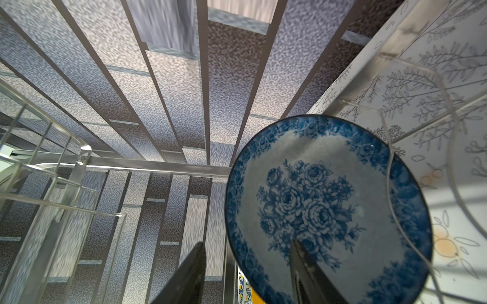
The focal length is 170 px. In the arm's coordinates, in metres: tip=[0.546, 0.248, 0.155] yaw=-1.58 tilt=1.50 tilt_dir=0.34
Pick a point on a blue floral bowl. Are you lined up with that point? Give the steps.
Blue floral bowl: pixel (327, 164)
Going straight down, the gripper lands at: (368, 259)
Gap right in the image ≈ 0.012 m (measured parallel to the ground, though from here the point appears left of the landing spot)
Gap up in the image ≈ 0.059 m
Image right, in the arm's axes = (cos(yaw), sin(yaw)) = (cos(-1.58), sin(-1.58)) = (-0.009, -1.000)
Image up, in the arm's axes = (-sin(yaw), cos(yaw)) = (1.000, -0.009)
Move = gap right × image right + gap up × image up = 0.012 × (-0.009, -1.000) + 0.059 × (1.000, -0.009) = (0.059, -0.013) m
New position = tip + move = (0.546, 0.248) + (0.059, -0.013) = (0.605, 0.235) m
Length of the move = √(0.059² + (-0.013)²) = 0.060 m
Lined up (within 0.02 m)? 0.060 ≥ 0.02, so no
